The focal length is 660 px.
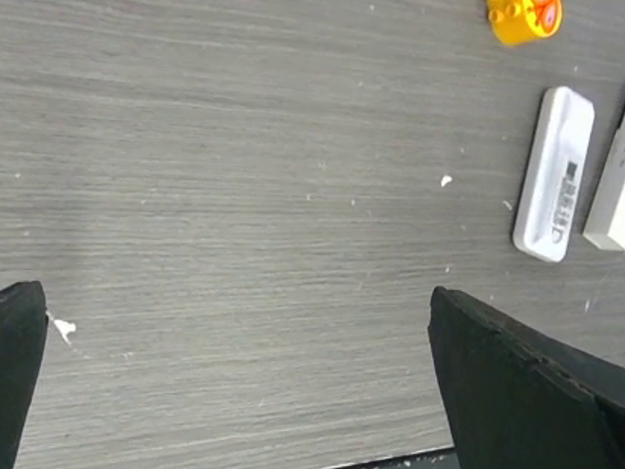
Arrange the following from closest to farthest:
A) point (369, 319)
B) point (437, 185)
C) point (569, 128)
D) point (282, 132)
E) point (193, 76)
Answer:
point (193, 76) < point (282, 132) < point (369, 319) < point (437, 185) < point (569, 128)

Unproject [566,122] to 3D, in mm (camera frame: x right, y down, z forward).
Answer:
(192, -86, 516)

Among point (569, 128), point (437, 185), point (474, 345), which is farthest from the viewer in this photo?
point (569, 128)

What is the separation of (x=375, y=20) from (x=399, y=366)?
23.5 cm

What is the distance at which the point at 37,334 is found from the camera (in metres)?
0.140

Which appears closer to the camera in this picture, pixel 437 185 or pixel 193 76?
pixel 193 76

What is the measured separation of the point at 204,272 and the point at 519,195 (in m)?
0.268

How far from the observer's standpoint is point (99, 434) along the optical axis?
34.7cm

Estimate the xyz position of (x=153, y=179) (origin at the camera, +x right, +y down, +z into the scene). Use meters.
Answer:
(-0.089, -0.031, 0.360)

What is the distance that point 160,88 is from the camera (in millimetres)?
360

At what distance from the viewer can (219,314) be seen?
1.261ft

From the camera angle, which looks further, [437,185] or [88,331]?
[437,185]

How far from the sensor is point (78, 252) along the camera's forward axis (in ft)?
1.109

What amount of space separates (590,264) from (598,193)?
0.195 ft

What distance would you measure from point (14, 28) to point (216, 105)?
0.385 feet

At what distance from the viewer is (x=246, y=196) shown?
39.2 cm

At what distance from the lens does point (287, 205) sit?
408 millimetres

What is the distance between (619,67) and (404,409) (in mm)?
353

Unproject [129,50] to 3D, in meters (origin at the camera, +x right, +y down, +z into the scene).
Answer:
(-0.101, -0.101, 0.350)

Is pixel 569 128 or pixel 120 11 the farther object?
pixel 569 128

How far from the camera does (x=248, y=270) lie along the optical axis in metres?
0.394

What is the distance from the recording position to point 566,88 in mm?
521

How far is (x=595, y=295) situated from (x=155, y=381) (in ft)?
1.268
